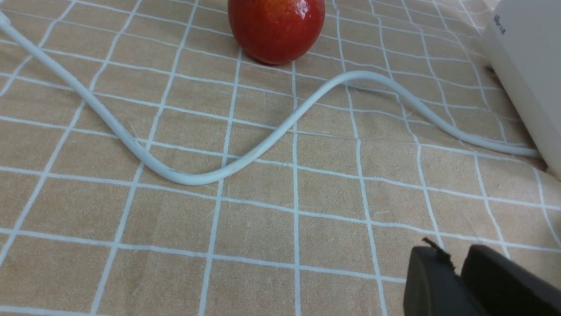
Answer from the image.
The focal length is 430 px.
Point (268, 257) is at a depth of 22.6 centimeters.
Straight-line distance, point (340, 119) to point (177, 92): 12.4 centimeters.
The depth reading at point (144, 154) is 24.4 centimeters.
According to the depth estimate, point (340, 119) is 33.6 centimeters from the camera.
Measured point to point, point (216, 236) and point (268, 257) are 2.9 centimeters apart.
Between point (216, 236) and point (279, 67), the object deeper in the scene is point (279, 67).
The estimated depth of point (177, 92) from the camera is 29.4 centimeters.
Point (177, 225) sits 22.2 centimeters from the camera.
